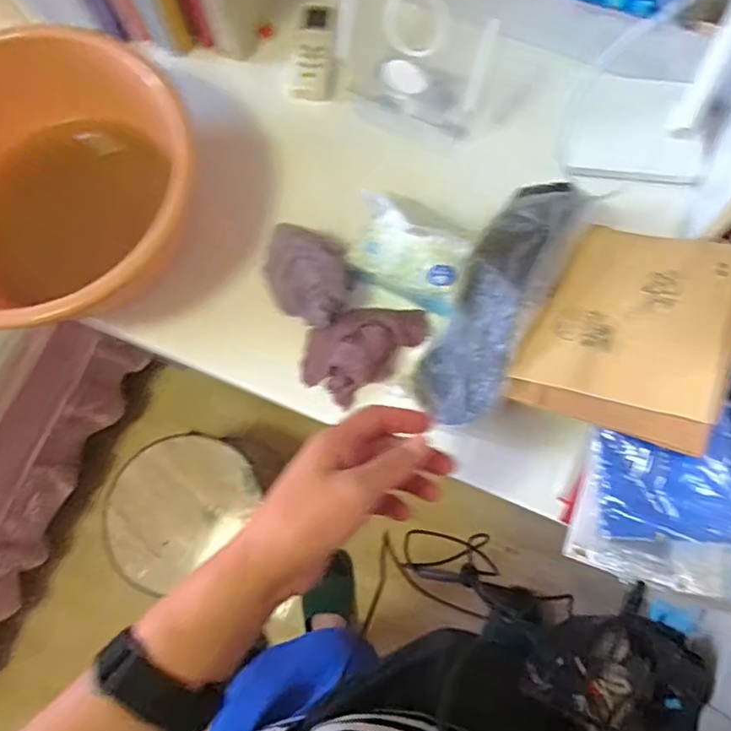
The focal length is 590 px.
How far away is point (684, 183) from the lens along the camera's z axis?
658 millimetres

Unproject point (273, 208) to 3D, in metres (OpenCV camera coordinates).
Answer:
(-0.110, -0.192, 0.738)

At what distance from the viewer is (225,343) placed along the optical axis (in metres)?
0.739

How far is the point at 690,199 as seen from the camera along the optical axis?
25.96 inches

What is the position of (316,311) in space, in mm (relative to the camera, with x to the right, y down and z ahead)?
(-48, -57, 624)

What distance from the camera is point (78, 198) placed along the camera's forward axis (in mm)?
764

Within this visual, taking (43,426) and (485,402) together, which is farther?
(43,426)

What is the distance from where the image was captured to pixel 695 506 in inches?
19.42

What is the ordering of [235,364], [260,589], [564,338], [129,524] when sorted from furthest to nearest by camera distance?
[129,524] > [235,364] > [564,338] > [260,589]

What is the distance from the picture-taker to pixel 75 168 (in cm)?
74.5

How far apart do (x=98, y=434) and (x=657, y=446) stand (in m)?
1.164

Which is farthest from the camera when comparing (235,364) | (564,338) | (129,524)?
(129,524)

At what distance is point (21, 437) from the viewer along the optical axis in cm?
113.0

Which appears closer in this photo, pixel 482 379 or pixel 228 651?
pixel 228 651

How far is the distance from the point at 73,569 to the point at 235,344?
2.849 feet

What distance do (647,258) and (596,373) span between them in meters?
0.133

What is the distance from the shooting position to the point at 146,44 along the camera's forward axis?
738 millimetres

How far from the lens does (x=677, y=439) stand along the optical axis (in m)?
0.493

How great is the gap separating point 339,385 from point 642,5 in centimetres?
51.1

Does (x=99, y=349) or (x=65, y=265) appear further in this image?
(x=99, y=349)

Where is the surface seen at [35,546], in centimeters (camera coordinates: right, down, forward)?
(-67.2, 37.3, 128.0)

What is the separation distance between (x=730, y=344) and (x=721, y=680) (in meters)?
0.740

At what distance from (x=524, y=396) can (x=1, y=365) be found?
0.890m
